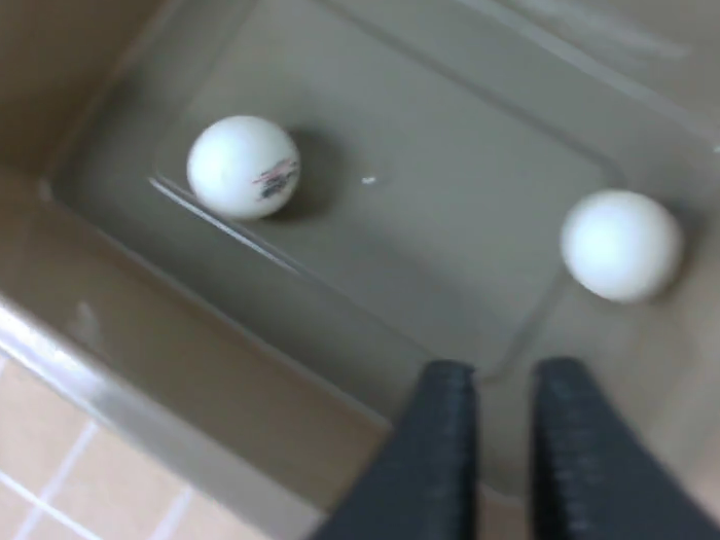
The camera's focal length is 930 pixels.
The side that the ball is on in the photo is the right.
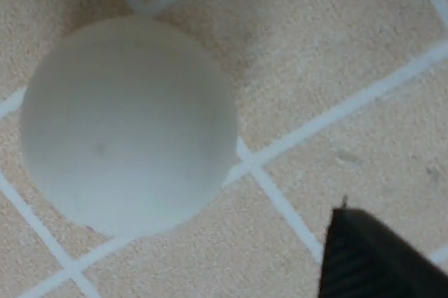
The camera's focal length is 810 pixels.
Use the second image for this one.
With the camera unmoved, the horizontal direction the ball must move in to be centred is right.
